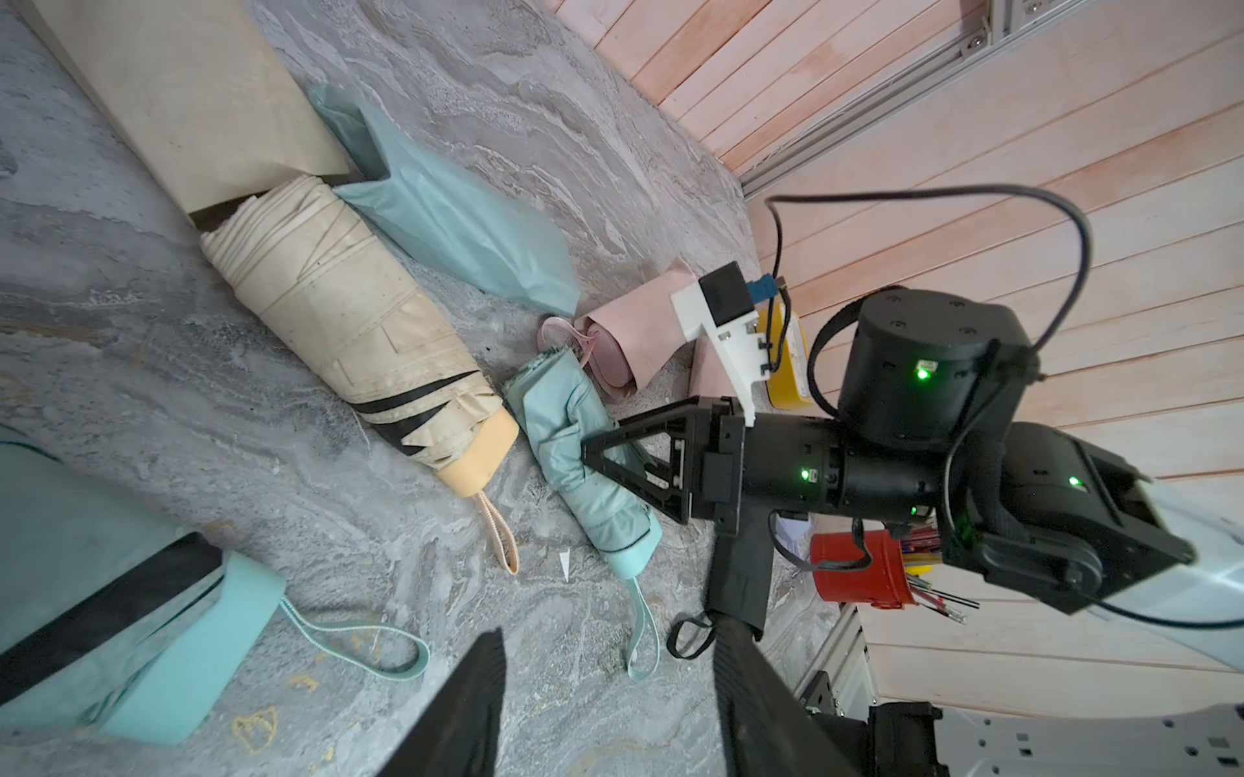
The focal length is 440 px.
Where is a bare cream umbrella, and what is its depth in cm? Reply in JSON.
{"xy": [300, 257], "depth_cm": 17.6}
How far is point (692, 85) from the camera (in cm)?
59.1
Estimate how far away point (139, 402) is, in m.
0.164
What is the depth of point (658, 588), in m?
0.360
